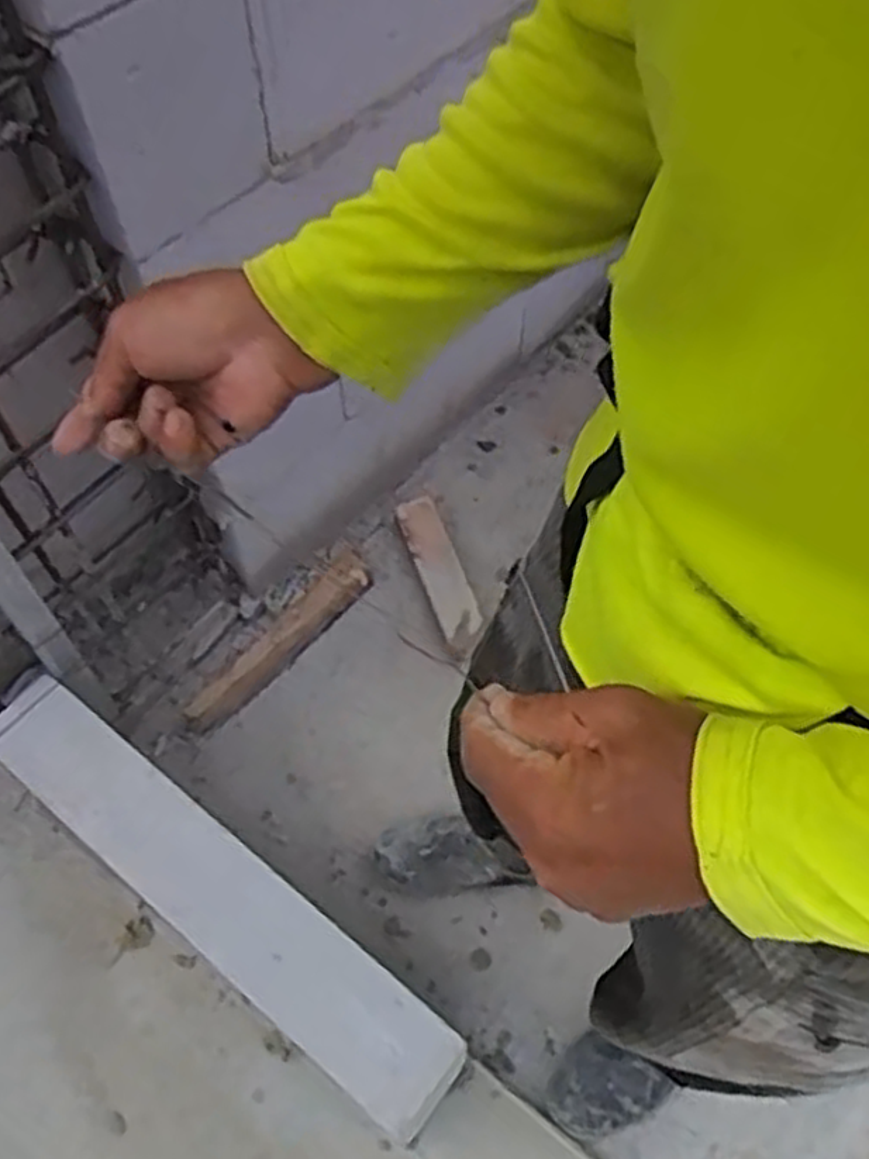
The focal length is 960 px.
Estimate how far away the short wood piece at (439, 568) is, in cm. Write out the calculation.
Opposite edges: (406, 501), (469, 656)
Actual span ≈ 24.0 cm
Span in the image = √((469 − 406)² + (656 − 501)²) = 167 px
Distance from the camera = focal length × actual span ÷ span in the image = 960 × 24.0 ÷ 167 = 138.0 cm
